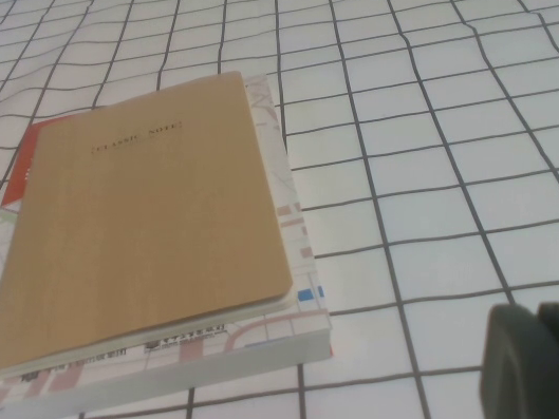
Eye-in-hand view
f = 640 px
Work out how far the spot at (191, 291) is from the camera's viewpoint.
The depth is 29 centimeters.
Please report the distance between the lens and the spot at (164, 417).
The depth is 27 centimeters.
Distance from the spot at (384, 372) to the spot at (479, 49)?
Close to 28 centimeters.
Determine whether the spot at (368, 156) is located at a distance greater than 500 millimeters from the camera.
no
